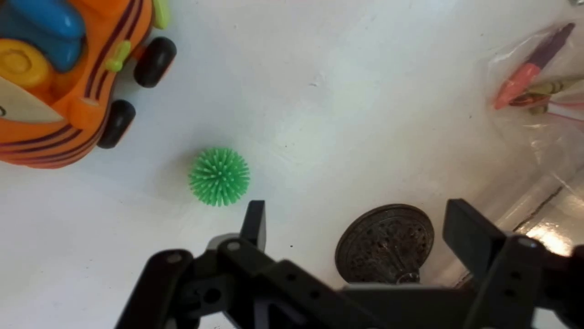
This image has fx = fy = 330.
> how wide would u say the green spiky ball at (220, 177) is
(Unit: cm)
4cm.
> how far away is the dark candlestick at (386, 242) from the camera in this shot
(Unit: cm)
29cm.
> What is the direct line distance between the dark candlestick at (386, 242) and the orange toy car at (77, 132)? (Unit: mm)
236mm.
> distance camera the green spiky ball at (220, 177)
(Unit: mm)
198mm.
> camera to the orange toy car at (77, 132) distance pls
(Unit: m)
0.14m.
